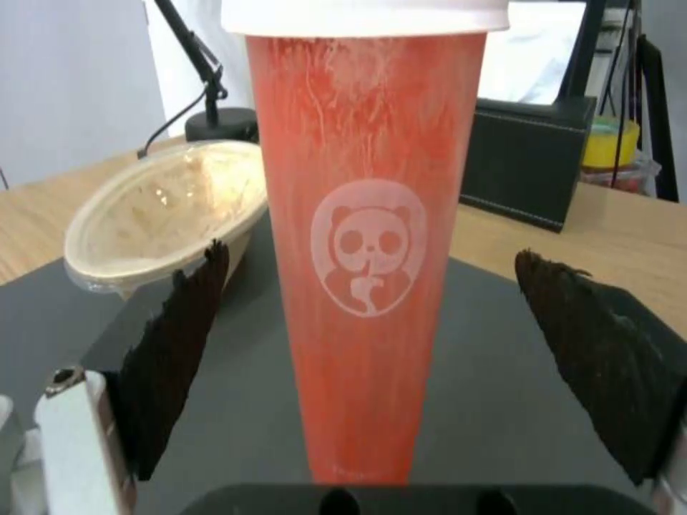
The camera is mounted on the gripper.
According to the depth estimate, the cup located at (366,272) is 10.5 centimetres from the camera.
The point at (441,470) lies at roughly 19.3 centimetres from the camera.
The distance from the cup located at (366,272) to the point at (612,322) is 6.3 centimetres.
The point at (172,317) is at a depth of 8.7 centimetres.
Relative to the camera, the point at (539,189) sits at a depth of 38.8 centimetres.
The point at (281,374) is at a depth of 24.2 centimetres.
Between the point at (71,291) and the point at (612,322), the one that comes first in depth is the point at (612,322).
